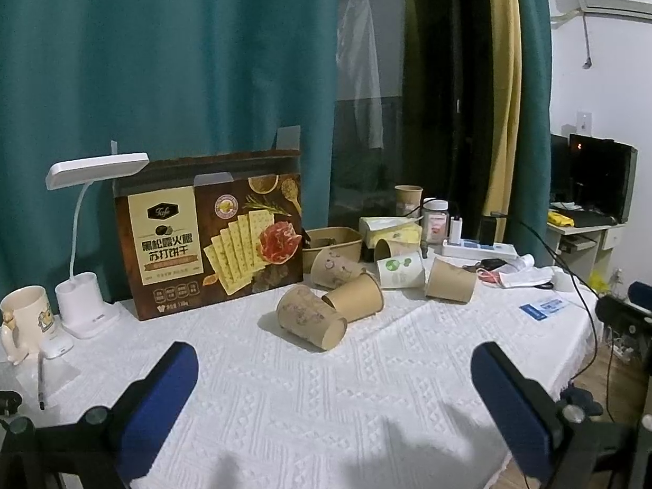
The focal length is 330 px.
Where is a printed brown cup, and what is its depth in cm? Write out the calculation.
Position in the image: (449, 282)
Endpoints: (446, 299), (456, 266)
Size in pixels = sqrt((456 - 446)**2 + (299 - 266)**2) = 34 px
True size ~ 6.0 cm
Distance = focal length * true size / size in pixels = 330 * 6.0 / 34 = 58.2 cm
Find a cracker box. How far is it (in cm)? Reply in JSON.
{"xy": [209, 229], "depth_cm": 50.8}
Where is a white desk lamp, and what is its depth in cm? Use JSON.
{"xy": [85, 315], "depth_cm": 42.9}
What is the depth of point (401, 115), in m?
1.373
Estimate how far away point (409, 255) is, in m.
0.593
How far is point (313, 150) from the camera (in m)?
0.663
